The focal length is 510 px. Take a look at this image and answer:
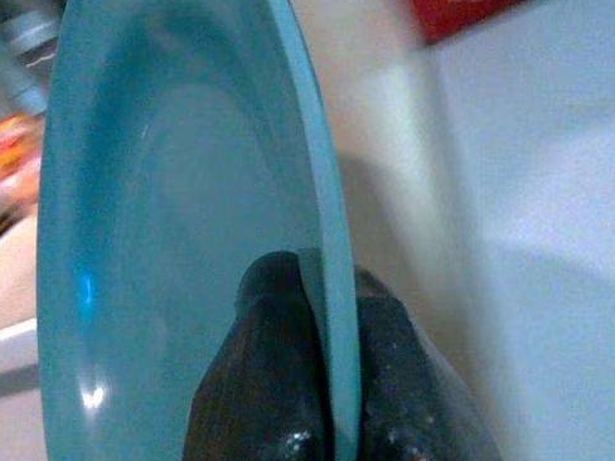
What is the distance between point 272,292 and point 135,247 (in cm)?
11.4

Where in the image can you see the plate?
[174,271]

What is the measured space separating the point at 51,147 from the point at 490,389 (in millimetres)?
221

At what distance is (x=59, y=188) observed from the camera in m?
0.191

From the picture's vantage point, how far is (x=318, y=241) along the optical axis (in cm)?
6.6

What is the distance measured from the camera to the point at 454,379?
63mm

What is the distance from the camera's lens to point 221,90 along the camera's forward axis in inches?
4.67

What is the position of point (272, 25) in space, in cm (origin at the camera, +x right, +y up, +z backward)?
(-0.5, 2.8, -7.0)

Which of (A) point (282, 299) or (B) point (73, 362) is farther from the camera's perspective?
(B) point (73, 362)

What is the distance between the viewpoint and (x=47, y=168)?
0.190 m

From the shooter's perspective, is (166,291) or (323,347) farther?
(166,291)

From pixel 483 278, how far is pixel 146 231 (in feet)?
0.707

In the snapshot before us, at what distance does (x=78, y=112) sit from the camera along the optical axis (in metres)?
0.176

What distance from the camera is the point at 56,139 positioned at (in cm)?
18.5

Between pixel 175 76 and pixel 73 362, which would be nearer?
pixel 175 76

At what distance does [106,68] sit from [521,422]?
0.719ft

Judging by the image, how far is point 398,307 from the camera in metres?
0.071

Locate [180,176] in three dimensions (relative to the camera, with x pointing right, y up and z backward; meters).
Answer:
(-0.036, 0.015, -0.144)
